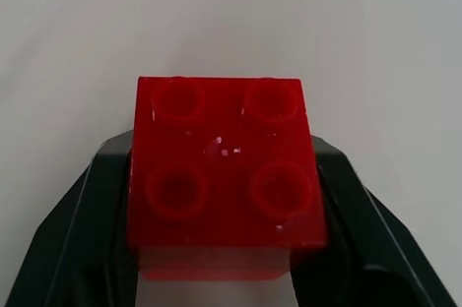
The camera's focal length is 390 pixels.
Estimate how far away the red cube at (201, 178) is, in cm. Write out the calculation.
Real span: about 3.2 cm
Edge pixels: (130, 178), (317, 178)
Span in pixels = 317 - 130 = 187 px
Depth = focal length * real span / span in pixels = 390 * 3.2 / 187 = 6.7 cm
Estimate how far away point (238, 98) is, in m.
0.07
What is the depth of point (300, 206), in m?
0.06
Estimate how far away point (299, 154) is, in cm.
6.8
